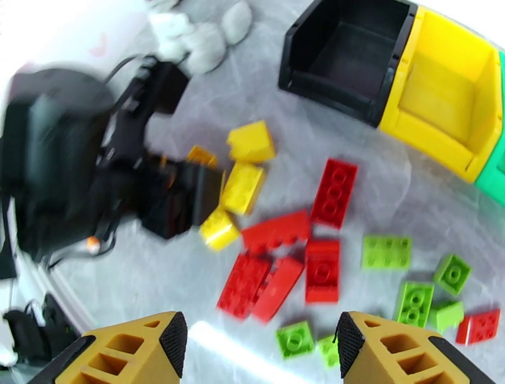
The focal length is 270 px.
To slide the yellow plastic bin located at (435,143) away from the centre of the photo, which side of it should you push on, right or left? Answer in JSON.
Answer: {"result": "left"}
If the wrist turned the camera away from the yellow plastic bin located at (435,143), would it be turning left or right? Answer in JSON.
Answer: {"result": "left"}
